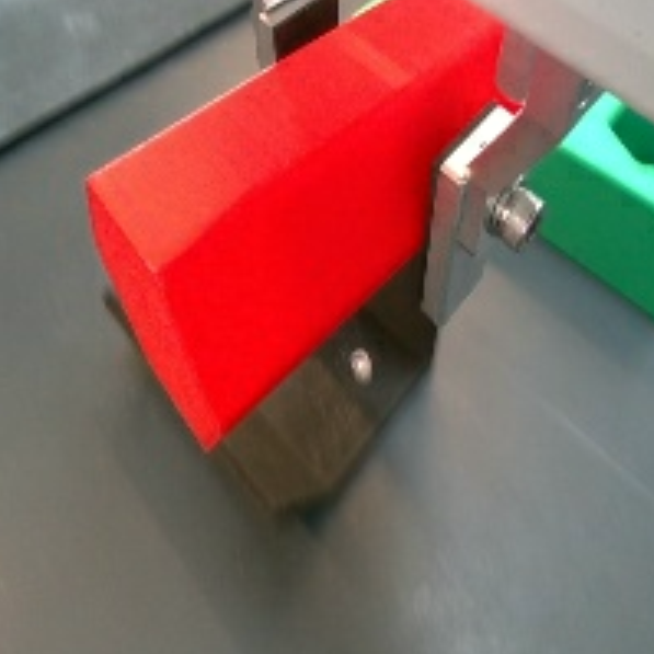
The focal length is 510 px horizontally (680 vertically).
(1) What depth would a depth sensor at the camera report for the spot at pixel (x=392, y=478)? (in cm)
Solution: 23.4
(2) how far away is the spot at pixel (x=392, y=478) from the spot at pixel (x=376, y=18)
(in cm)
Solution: 15.0
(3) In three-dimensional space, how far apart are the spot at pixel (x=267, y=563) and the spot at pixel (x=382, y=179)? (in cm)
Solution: 14.5
